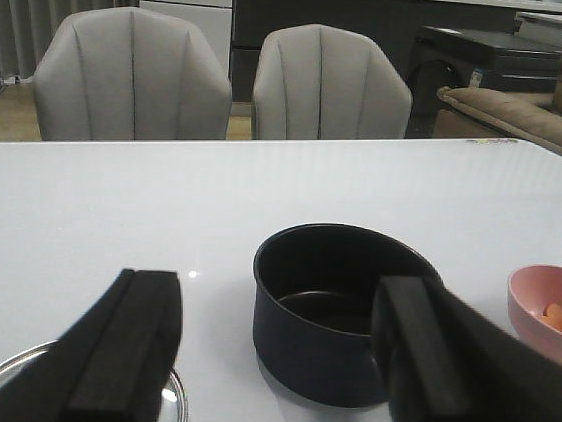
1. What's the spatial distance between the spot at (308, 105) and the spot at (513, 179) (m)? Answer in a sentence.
From the spot at (308, 105) to the spot at (513, 179) it is 0.657 m.
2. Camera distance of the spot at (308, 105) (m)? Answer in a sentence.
In camera coordinates, the spot at (308, 105) has a depth of 1.414 m.
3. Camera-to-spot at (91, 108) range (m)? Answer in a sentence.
The spot at (91, 108) sits 1.246 m from the camera.
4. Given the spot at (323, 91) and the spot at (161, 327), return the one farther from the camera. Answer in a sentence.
Depth comparison of the spot at (323, 91) and the spot at (161, 327): the farther is the spot at (323, 91).
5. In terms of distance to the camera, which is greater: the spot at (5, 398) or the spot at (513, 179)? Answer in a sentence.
Looking at the spot at (5, 398) and the spot at (513, 179), the one further back is the spot at (513, 179).
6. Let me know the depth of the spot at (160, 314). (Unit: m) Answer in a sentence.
Measured from the camera, the spot at (160, 314) is 0.095 m away.
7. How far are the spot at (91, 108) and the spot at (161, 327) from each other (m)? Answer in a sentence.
A string stretched from the spot at (91, 108) to the spot at (161, 327) would measure 1.271 m.
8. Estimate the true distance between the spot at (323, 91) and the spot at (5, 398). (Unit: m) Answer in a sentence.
Taking depth into account, the spot at (323, 91) and the spot at (5, 398) are 1.414 m apart.
